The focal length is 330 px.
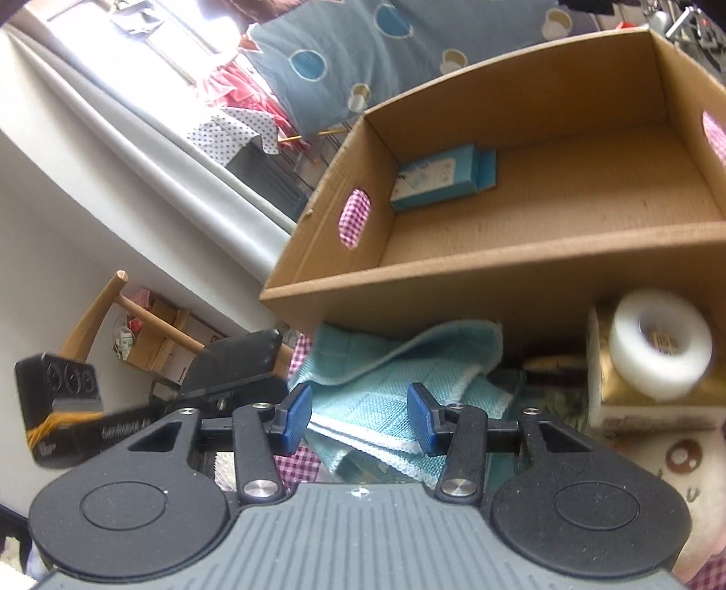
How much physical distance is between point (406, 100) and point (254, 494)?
1.316 feet

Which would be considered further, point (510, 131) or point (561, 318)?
point (510, 131)

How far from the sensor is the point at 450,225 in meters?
0.343

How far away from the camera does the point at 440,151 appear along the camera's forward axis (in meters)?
0.385

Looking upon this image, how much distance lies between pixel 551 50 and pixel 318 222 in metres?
0.298

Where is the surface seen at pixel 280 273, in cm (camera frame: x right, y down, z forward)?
(-6.5, -3.1, 27.1)

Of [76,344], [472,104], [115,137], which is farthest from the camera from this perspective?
[115,137]

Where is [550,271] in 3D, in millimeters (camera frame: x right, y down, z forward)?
(84, -18, 135)

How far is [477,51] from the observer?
46.11 inches

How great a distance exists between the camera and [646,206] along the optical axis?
20.3 cm

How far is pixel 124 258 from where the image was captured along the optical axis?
100.5 centimetres

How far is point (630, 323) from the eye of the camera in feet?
0.346

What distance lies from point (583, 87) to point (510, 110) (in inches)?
3.60

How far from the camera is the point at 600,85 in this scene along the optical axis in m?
0.226

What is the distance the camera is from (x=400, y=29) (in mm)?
1176

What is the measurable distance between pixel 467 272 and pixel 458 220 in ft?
0.665

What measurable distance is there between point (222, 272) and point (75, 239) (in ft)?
2.165

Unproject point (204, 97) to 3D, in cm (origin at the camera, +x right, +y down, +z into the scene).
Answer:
(-95.6, -130.0, 162.2)

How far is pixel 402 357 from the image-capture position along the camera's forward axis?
0.668 feet

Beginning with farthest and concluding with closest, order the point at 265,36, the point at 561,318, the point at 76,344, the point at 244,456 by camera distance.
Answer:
the point at 265,36 > the point at 76,344 > the point at 561,318 > the point at 244,456

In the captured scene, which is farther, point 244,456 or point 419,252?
point 419,252

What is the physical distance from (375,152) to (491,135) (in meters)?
0.141

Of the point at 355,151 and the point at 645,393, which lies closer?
the point at 645,393
